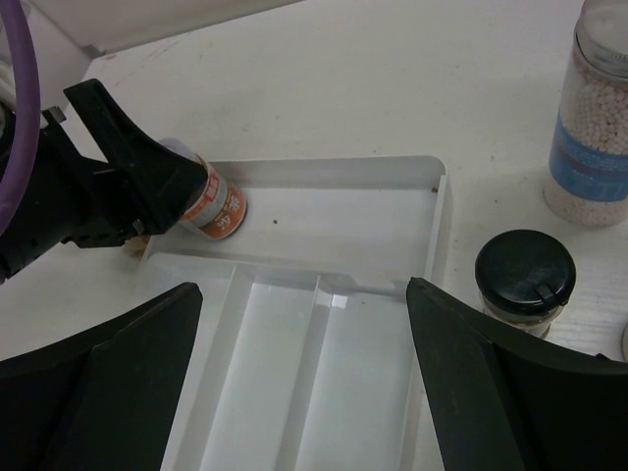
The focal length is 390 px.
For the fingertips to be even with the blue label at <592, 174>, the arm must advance 8 cm.
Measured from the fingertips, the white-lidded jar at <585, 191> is 19 cm away.
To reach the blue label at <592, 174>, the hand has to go right.
